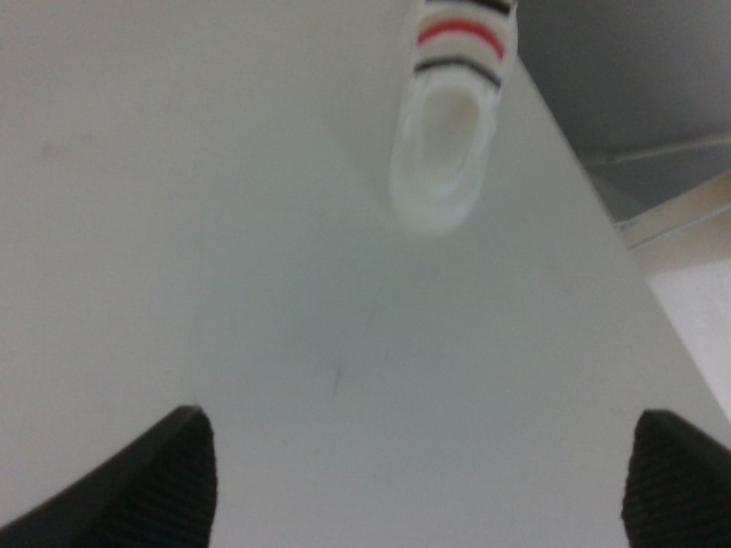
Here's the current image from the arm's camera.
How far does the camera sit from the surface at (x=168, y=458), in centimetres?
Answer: The range from the camera to the surface at (x=168, y=458) is 9.6 centimeters.
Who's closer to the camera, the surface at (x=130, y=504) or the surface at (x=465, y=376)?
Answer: Of the two, the surface at (x=130, y=504) and the surface at (x=465, y=376), the one nearest the camera is the surface at (x=130, y=504).
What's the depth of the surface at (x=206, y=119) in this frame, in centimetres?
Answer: In this image, the depth of the surface at (x=206, y=119) is roughly 36.6 centimeters.
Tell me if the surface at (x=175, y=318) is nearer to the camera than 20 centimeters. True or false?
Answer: false
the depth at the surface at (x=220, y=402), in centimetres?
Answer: The distance from the camera to the surface at (x=220, y=402) is 34.7 centimeters.
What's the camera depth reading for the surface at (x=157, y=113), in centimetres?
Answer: The surface at (x=157, y=113) is at a depth of 36.8 centimeters.
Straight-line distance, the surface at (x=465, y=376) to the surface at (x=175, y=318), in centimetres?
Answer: The distance separating the surface at (x=465, y=376) and the surface at (x=175, y=318) is roughly 14.9 centimeters.
